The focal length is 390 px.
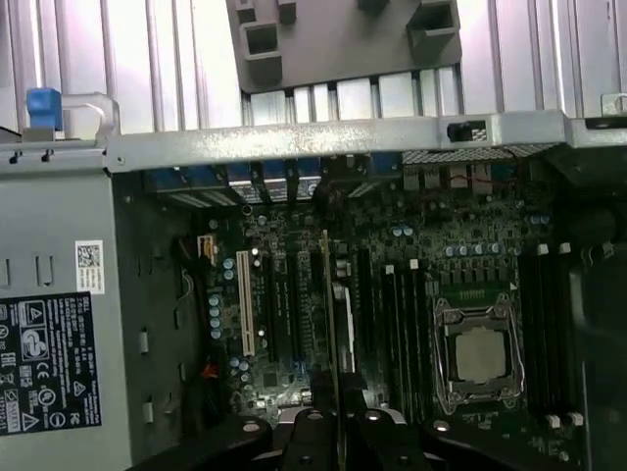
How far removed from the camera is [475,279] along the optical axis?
13.42 inches

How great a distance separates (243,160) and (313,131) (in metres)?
0.036

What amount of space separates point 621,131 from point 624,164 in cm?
5.8

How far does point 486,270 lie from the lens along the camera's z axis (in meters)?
0.339

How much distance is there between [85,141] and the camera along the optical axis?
181 mm

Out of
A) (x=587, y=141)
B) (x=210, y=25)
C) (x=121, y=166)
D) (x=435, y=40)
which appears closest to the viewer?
(x=121, y=166)

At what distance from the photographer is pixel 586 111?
368 mm

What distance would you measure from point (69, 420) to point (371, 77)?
1.109 ft

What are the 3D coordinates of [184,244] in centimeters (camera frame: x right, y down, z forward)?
(-9.2, 0.3, 27.6)

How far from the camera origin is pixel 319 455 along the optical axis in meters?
0.094

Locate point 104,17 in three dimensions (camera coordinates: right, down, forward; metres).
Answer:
(-0.189, -0.201, 0.346)

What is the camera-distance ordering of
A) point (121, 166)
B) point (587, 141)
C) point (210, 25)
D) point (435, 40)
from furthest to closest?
1. point (210, 25)
2. point (435, 40)
3. point (587, 141)
4. point (121, 166)

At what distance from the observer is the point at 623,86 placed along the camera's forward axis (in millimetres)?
370

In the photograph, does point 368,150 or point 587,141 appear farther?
point 587,141

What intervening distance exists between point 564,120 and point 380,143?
3.81 inches

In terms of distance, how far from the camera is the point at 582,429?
1.125ft

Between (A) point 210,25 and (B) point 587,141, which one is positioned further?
(A) point 210,25

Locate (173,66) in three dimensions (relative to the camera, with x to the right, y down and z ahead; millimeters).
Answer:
(-126, -158, 348)

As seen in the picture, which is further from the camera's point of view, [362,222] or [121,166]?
[362,222]

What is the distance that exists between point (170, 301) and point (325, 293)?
12.9 centimetres

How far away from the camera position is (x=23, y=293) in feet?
0.590

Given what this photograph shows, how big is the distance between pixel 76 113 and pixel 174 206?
15.9 centimetres

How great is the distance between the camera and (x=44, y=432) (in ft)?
0.591
